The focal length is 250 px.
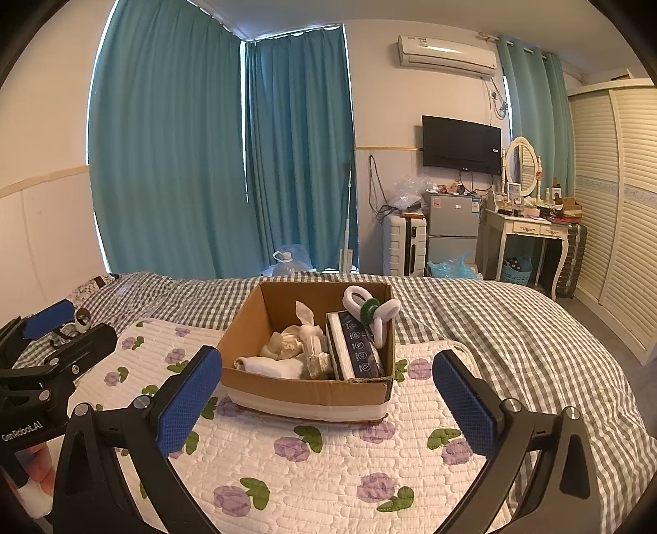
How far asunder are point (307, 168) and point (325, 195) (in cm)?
29.0

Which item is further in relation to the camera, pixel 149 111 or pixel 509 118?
pixel 509 118

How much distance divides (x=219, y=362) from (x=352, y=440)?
0.867 feet

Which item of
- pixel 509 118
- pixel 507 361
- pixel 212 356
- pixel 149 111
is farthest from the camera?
pixel 509 118

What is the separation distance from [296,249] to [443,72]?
209.6cm

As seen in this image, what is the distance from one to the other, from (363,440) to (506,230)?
72.44 inches

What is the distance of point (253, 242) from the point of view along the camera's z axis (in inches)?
87.27

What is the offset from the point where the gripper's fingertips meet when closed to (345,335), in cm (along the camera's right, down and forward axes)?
(2.2, 3.9, 18.4)

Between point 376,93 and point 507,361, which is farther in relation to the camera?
point 376,93

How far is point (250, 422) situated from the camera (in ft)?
0.999

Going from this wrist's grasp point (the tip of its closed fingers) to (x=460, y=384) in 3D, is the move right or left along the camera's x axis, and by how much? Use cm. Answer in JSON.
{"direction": "right", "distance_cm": 4.9}

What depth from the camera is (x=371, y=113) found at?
69.66 inches

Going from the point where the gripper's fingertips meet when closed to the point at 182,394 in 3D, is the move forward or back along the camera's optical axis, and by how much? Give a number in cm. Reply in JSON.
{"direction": "back", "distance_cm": 5.8}

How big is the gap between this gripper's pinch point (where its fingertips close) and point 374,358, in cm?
17.8

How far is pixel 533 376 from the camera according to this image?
28.7cm

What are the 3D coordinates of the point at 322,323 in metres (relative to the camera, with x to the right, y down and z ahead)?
(-0.008, 0.085, 0.441)

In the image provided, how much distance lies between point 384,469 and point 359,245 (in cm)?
204.7

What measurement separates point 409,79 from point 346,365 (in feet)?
7.445

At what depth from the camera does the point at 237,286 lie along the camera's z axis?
2.072 ft

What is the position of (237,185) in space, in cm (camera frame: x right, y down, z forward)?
(-74.0, -73.4, 189.6)

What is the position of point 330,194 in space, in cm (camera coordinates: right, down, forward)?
(2.6, -70.0, 213.0)

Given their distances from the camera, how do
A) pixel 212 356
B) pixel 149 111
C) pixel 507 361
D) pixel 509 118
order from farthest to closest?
pixel 509 118, pixel 149 111, pixel 507 361, pixel 212 356

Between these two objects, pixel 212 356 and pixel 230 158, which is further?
pixel 230 158

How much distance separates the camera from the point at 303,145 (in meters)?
1.988

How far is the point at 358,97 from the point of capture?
5.678 ft

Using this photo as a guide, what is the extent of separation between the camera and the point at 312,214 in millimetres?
2200

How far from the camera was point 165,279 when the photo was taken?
2.494 feet
